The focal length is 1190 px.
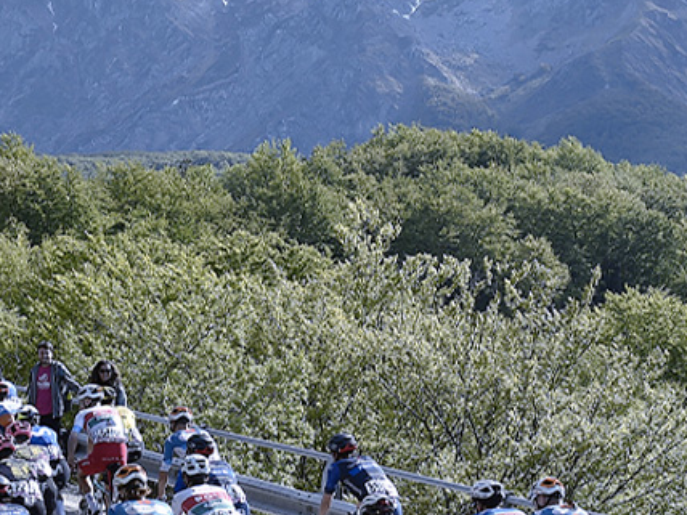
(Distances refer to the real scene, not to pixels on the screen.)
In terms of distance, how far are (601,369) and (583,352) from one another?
20.4 inches

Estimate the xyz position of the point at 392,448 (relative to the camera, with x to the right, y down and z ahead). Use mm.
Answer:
(886, 3443, 21490)

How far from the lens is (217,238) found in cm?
5552

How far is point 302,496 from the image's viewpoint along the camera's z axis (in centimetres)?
1423

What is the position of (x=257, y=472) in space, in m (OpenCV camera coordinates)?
(-1.51, 3.79, 21.07)

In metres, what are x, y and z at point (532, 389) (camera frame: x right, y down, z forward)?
(3.47, 2.42, 21.89)

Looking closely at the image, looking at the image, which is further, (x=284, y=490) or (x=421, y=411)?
(x=421, y=411)

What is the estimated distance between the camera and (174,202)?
7520cm

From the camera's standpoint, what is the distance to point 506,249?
2970 inches

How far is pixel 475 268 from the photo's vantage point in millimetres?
78143

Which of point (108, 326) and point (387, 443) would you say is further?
point (108, 326)

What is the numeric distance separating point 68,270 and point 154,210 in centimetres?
3131

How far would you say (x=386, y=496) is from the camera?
11.3 metres

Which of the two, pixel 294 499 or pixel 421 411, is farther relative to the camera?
pixel 421 411

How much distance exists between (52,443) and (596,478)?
9339mm

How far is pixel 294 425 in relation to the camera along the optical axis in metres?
22.1

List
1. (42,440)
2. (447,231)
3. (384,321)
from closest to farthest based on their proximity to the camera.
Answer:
(42,440) → (384,321) → (447,231)

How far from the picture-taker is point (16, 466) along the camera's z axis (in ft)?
45.2

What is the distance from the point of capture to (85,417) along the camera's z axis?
14357 mm

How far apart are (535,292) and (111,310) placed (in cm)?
1018

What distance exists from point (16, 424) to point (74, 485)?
3.70 metres

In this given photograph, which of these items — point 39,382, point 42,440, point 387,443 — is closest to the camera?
point 42,440

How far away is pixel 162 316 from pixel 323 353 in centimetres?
375
